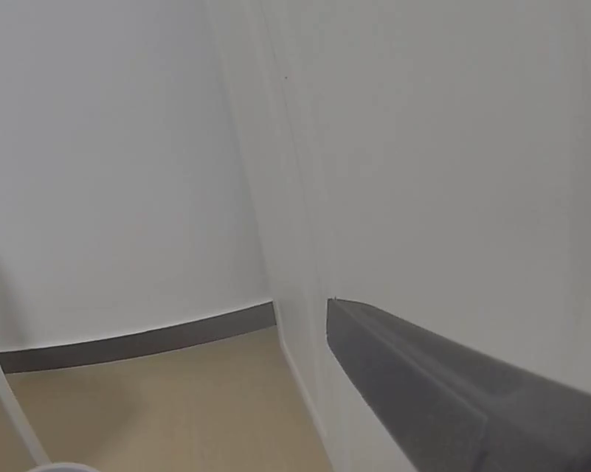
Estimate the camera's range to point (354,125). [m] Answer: About 0.296 m.
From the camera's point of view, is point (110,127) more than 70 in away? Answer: no
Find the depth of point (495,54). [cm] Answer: Around 14.9 cm.
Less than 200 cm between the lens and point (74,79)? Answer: yes
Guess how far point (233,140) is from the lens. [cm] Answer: Maybe 102.0 cm.
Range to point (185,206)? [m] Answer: It's 1.045 m away.
